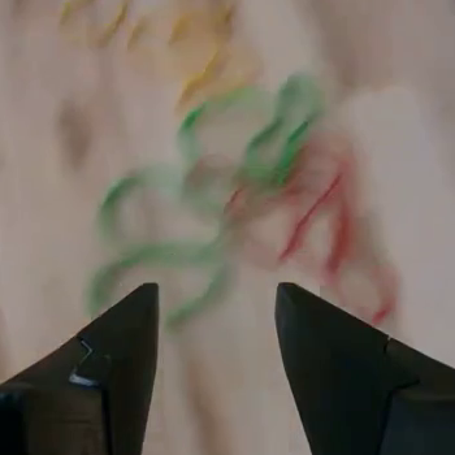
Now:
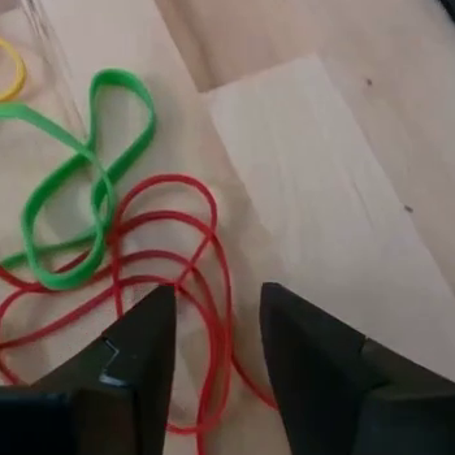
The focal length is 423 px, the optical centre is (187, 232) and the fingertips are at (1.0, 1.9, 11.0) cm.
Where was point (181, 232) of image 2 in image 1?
[328, 170]
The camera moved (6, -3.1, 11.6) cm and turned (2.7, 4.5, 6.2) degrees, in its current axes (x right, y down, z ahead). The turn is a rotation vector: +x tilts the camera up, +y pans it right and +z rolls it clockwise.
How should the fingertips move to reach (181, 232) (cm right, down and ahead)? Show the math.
In image 1: (328, 170)
Lens distortion: small
Without the rotation = (328, 170) rotated by (-2.7, -4.5, -6.2) degrees = (285, 179)
Parallax in x = 285 - 181 = 104 px
Pixels from centre = 285 - 187 = 98 px
Depth = (focal length × move right - pixels from centre × move ahead) / parallax = (423 × 6 - 98 × 11.6) / 104 = (2538 - 1136.8) / 104 = 1401.2 / 104 = 13.5 cm
Right of the camera = (x - centre x) × depth / focal length = (181 - 187) × 13.5 / 423 = -0.2 cm
Down from the camera = (y - centre y) × depth / focal length = (232 - 232) × 13.5 / 423 = 0.0 cm
Offset = (right, down, depth) - fingertips = (-0.2, 0.0, 13.5) - (1.0, 1.9, 11.0) = (-1.2, -1.9, 2.5) cm
Would the fingertips close on that exact spot? no
